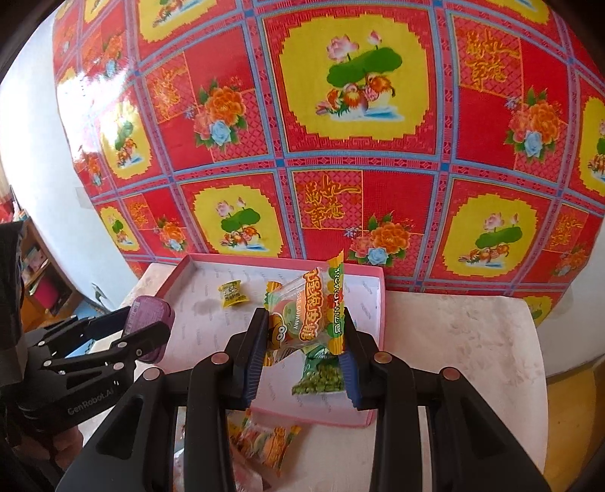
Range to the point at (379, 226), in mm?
222 mm
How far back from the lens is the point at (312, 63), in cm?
13.5 cm
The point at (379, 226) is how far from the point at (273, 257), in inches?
5.4 in
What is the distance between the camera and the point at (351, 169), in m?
0.192 m
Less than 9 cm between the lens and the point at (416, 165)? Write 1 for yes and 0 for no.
0
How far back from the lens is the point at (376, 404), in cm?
6.4 cm
